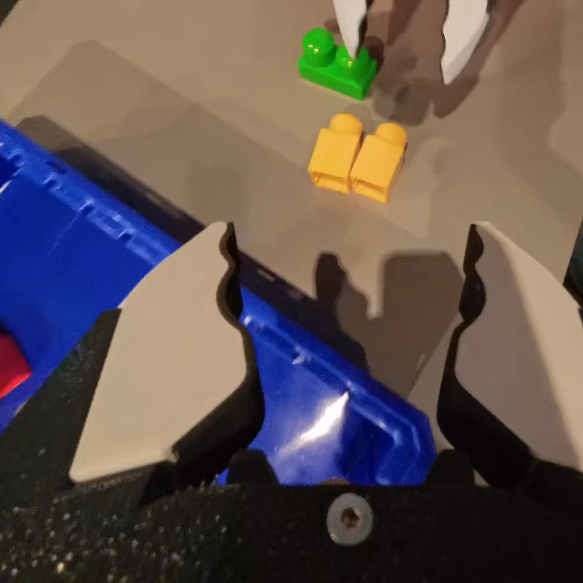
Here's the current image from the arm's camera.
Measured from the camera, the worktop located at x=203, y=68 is 0.366 meters away.
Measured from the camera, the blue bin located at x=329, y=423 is 0.296 meters away.
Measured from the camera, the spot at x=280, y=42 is 0.353 meters away.
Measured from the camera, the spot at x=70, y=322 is 0.349 meters away.
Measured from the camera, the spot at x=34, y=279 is 0.362 meters away.
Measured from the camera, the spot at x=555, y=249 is 0.275 meters away.
